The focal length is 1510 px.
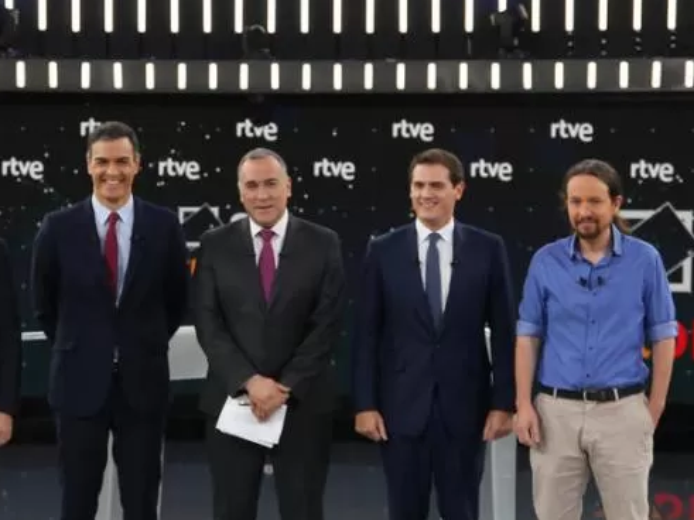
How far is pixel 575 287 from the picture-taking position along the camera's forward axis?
14.4ft

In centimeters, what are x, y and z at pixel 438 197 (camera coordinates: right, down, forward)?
(27, -19, 453)

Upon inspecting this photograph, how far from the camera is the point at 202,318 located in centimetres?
462

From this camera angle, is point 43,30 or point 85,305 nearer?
point 85,305

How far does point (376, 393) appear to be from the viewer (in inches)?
181

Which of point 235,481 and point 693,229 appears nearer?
point 235,481

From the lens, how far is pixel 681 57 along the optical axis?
8780 mm

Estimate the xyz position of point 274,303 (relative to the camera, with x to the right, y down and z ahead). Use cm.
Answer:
(-22, 13, 458)

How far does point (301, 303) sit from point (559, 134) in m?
4.75

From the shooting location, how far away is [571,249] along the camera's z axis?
4460 millimetres

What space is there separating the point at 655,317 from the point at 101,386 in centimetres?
165

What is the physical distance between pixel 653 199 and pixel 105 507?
4536mm

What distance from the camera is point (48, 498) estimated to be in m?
7.47

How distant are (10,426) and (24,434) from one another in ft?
15.5

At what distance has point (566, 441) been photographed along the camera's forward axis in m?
4.41

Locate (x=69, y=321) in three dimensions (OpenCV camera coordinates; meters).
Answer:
(-0.84, 0.19, 4.56)

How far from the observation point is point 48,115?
8937mm

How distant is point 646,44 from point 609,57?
0.77 ft

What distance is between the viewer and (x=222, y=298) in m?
4.62

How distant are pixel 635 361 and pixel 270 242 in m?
1.14

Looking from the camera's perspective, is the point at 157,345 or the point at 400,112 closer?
the point at 157,345
